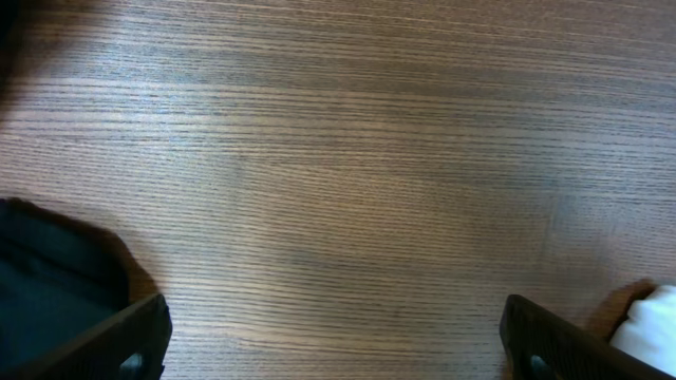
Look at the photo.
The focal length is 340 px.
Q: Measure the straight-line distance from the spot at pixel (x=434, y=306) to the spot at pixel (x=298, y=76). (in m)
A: ~0.138 m
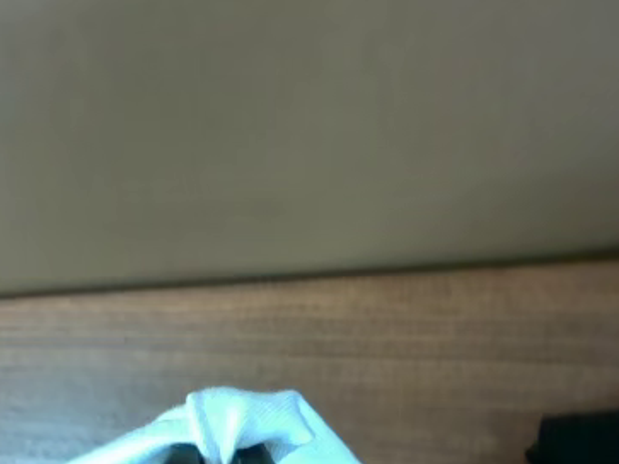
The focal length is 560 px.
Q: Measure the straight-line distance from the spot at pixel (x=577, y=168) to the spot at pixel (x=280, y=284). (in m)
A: ~0.156 m
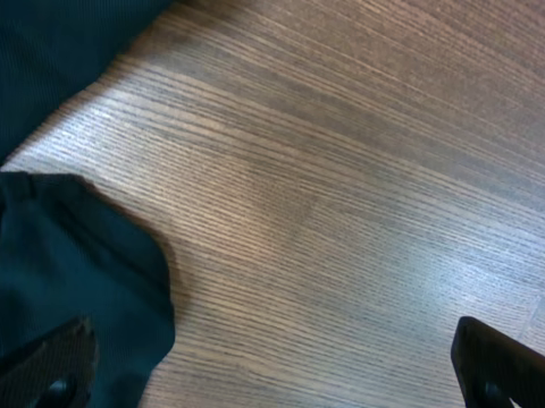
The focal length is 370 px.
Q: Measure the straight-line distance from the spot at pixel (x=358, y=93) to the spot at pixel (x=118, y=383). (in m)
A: ~0.170 m
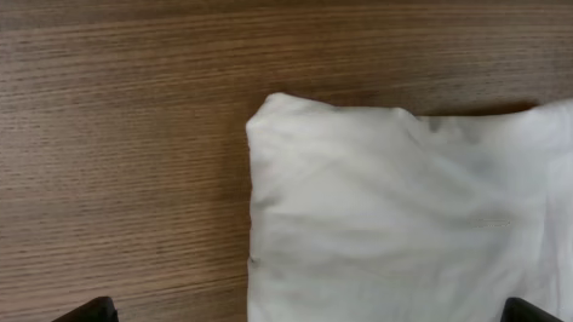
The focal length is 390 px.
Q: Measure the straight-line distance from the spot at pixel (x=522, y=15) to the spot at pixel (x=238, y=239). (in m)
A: ~0.219 m
